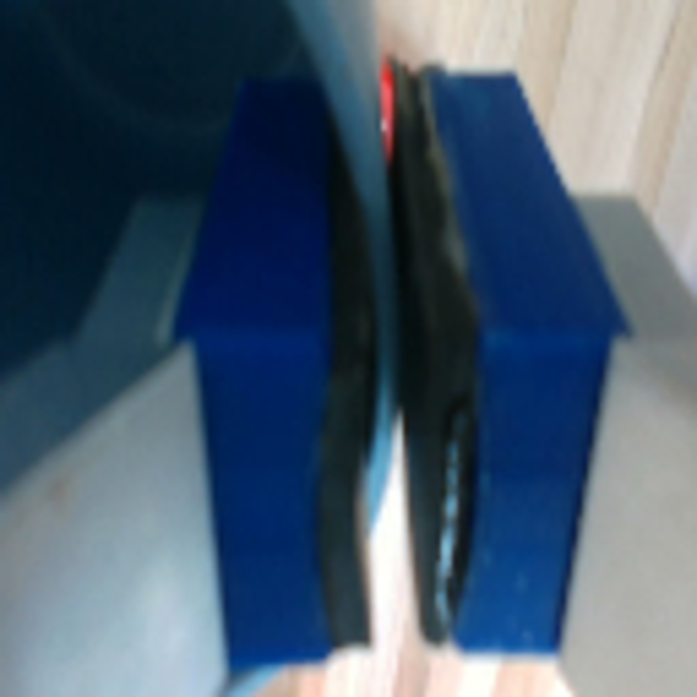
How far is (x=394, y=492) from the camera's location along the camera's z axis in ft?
1.866

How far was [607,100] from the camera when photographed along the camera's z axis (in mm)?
476

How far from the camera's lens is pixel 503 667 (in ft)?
2.151

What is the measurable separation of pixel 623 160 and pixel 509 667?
0.375 m

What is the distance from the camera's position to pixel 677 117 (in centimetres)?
48.7

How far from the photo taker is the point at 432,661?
2.109ft

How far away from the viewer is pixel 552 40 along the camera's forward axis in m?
0.457

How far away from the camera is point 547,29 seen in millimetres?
454

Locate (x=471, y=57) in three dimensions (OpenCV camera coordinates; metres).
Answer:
(0.081, -0.145, 0.454)

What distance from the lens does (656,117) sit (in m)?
0.485

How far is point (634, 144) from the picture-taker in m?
0.490

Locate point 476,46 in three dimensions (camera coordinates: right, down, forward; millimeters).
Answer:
(85, -150, 451)

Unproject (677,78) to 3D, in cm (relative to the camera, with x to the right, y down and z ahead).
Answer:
(23.1, -14.1, 47.7)
